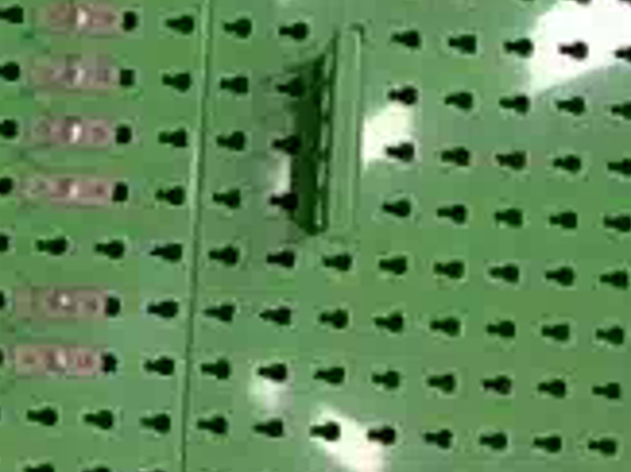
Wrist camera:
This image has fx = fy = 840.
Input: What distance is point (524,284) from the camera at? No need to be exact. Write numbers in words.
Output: Seven hundred ninety-two millimetres
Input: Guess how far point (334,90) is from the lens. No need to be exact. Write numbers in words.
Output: Six hundred ninety millimetres
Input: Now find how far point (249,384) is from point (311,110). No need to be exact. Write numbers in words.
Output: Two hundred forty-six millimetres
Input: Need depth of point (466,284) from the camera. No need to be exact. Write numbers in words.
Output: Seven hundred eighty millimetres
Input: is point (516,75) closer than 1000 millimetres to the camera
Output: Yes
